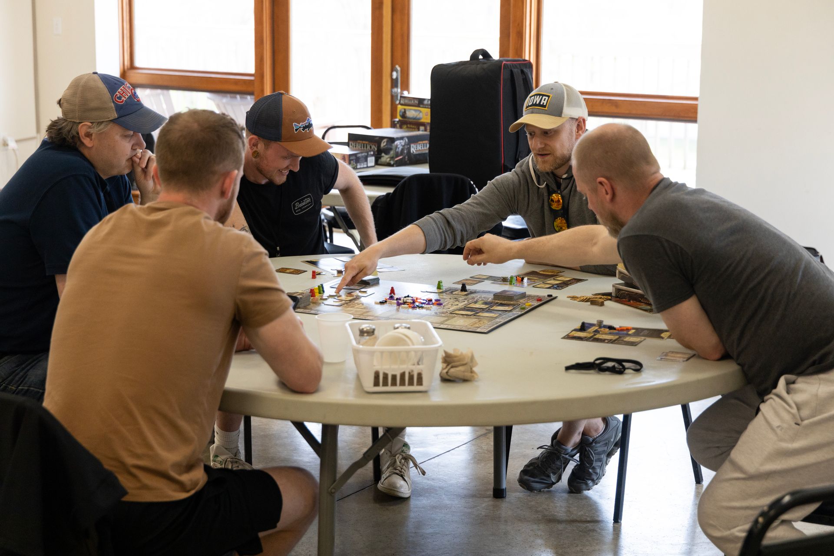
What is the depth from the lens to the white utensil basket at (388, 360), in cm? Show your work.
Opposite edges: (350, 344), (442, 344)
True size parallel to the image plane ~ 26.7 cm
Size in the image = 442 - 350 = 92 px
Focal length ~ 1870 px
Distance = focal length * true size / size in the image = 1870 * 26.7 / 92 = 542.7 cm
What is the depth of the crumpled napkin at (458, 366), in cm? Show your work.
Opposite edges: (441, 364), (477, 364)
True size parallel to the image plane ~ 10.7 cm
Size in the image = 477 - 441 = 36 px
Distance = focal length * true size / size in the image = 1870 * 10.7 / 36 = 555.8 cm
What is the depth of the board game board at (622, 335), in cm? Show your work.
Opposite edges: (572, 329), (670, 338)
True size parallel to the image plane ~ 31.1 cm
Size in the image = sqrt((670 - 572)**2 + (338 - 329)**2) = 98 px
Distance = focal length * true size / size in the image = 1870 * 31.1 / 98 = 593.4 cm
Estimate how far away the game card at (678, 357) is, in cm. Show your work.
Opposite edges: (659, 354), (693, 357)
True size parallel to the image plane ~ 10.3 cm
Size in the image = sqrt((693 - 659)**2 + (357 - 354)**2) = 34 px
Distance = focal length * true size / size in the image = 1870 * 10.3 / 34 = 566.5 cm
